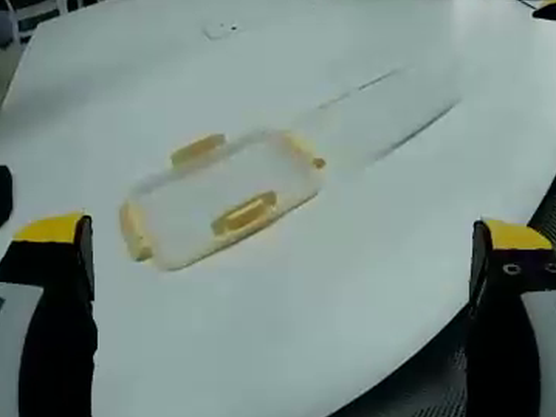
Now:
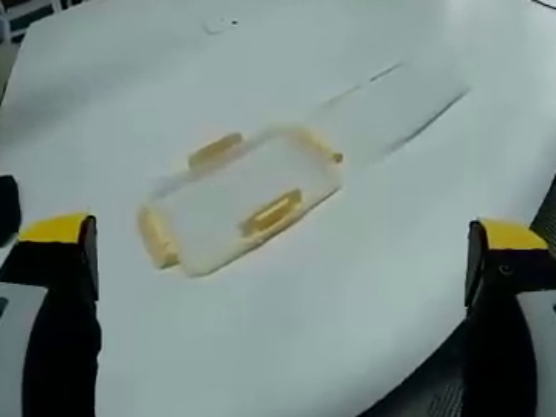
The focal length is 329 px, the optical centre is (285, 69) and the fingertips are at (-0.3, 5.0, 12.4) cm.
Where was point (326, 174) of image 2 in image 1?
[307, 178]
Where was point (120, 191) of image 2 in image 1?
[107, 187]
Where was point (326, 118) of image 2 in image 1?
[310, 124]
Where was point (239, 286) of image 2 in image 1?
[216, 281]
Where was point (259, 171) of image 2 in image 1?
[239, 173]
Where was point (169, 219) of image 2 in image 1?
[144, 213]
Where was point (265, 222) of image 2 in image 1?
[238, 221]
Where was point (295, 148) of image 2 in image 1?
[277, 152]
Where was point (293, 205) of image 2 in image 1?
[267, 207]
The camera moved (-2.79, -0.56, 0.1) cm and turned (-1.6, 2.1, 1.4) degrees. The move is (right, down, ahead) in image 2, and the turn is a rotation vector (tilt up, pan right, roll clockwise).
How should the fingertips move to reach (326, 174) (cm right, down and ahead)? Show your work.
In image 1: (307, 178)
Lens distortion: small
Without the rotation = (307, 178) rotated by (1.6, -2.1, -1.4) degrees = (297, 167)
Shift in x = 297 - 326 = -29 px
Pixels from centre = 297 - 285 = 12 px
Depth = (focal length × move right - pixels from centre × move ahead) / shift = (329 × (-2.79) - 12 × 0.1) / (-29) = (-917.91 - 1.2) / (-29) = -919.11 / (-29) = 31.7 cm
Right of the camera ≈ 4.0 cm
Down from the camera ≈ 10.5 cm
From the fingertips = (right, down, depth) - fingertips = (4.0, 10.5, 31.7) - (-0.3, 5.0, 12.4) = (4.3, 5.5, 19.3) cm
Between the fingers? no
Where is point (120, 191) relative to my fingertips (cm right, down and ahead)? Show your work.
In image 1: (107, 187)
Lens distortion: too large to triangulate
Depth ≈ 30.0 cm
Right of the camera ≈ -17.6 cm
Down from the camera ≈ 12.9 cm
From the fingertips = (right, down, depth) - fingertips = (-17.6, 12.9, 30.0) - (-0.3, 5.0, 12.4) = (-17.3, 7.9, 17.6) cm
Between the fingers? no
